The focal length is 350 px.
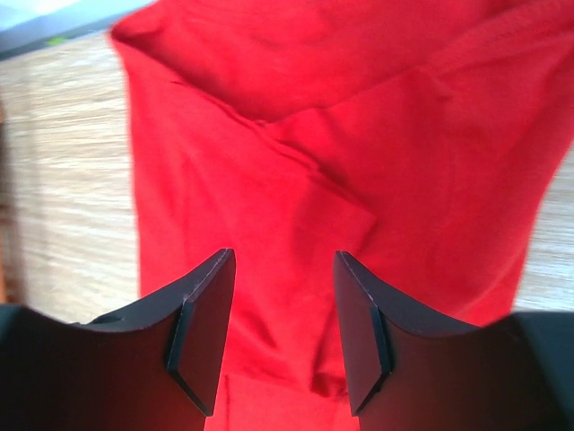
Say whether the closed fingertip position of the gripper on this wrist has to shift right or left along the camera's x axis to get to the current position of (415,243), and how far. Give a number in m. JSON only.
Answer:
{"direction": "right", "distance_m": 0.067}

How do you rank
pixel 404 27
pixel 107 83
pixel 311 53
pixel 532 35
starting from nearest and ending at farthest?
pixel 532 35, pixel 404 27, pixel 311 53, pixel 107 83

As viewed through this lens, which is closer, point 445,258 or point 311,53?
point 445,258

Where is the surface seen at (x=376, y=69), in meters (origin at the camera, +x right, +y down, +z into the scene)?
(0.044, -0.074, 0.177)

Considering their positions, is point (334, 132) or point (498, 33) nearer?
point (498, 33)

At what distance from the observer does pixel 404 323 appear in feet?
0.234

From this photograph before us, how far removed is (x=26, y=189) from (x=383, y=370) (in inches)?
17.39

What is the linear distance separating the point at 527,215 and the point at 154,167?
233 millimetres

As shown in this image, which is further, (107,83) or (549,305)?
(107,83)

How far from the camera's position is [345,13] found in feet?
0.593

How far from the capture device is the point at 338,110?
18.7 cm

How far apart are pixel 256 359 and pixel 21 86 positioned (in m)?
0.362

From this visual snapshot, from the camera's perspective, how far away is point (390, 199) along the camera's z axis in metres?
0.182

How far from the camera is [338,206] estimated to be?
192 mm

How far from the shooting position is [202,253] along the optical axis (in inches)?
9.94

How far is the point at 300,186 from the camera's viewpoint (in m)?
0.199

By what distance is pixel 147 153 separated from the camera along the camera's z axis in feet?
0.856

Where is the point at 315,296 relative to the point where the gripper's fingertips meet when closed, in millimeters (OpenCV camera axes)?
(18, 29, 52)

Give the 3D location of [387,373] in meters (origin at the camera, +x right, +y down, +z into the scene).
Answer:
(0.019, 0.031, 0.068)

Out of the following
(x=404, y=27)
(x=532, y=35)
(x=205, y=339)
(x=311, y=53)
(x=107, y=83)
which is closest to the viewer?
(x=205, y=339)

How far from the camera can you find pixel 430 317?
77 mm

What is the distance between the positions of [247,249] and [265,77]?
0.342ft

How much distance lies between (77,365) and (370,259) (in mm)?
161

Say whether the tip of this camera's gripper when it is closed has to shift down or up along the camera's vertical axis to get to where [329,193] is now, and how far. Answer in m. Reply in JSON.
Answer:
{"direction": "up", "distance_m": 0.030}

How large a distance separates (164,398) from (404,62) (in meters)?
0.170

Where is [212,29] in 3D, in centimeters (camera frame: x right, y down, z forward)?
(-4.9, -11.8, 22.2)

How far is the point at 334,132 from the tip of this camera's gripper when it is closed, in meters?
0.079
